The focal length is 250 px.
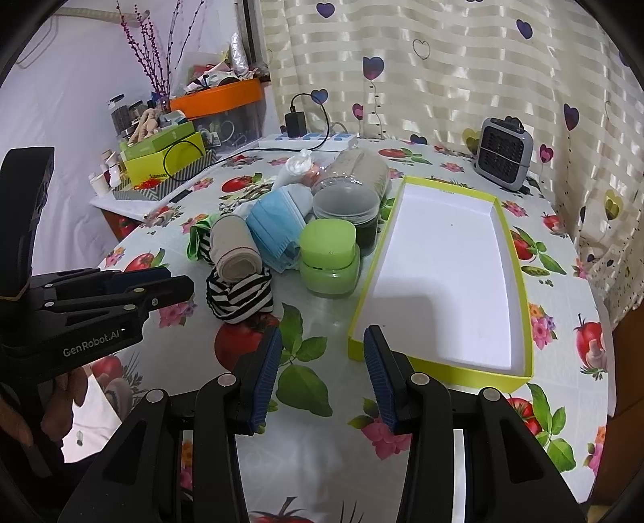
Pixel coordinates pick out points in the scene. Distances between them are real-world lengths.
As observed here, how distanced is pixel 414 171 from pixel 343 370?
0.403m

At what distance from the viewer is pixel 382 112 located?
0.532 m

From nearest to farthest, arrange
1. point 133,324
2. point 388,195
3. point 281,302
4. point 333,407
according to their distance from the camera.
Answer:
point 133,324
point 333,407
point 281,302
point 388,195

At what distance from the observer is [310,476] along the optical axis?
127mm

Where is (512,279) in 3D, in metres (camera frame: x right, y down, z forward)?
(0.204, 0.010, 0.206)

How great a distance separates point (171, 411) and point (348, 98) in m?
0.712

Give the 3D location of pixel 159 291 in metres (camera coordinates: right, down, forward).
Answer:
(-0.105, 0.014, 0.136)

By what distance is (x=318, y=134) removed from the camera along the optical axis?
579 millimetres

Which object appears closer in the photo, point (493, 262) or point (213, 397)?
point (213, 397)

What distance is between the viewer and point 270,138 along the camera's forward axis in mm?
604

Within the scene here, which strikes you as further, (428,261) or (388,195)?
(388,195)

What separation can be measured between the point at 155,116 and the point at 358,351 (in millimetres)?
1061

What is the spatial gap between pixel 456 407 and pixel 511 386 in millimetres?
133

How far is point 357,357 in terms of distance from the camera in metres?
0.185

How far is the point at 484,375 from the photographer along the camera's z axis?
0.136 metres

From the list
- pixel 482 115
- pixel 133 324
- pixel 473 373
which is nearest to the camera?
pixel 133 324

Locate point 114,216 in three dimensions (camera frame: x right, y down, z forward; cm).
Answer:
(-92.7, -24.1, 80.5)

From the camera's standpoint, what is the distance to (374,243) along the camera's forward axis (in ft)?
0.893

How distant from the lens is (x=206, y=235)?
0.937 feet

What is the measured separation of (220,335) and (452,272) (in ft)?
0.810

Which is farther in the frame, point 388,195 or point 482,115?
point 482,115

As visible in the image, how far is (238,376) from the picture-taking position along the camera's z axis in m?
0.079

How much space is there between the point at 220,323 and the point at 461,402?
21.9 cm
